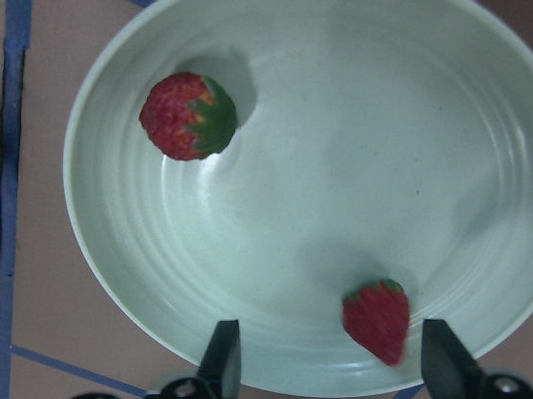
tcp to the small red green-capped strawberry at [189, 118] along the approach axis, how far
0.4 inches
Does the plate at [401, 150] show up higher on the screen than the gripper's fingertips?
yes
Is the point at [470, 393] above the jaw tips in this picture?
no
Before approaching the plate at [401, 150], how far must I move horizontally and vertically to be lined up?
1.1 inches right, 2.6 inches up
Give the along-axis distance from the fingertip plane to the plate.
1.3 inches
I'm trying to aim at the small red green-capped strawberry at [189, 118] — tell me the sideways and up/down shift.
1.9 inches left, 3.0 inches up
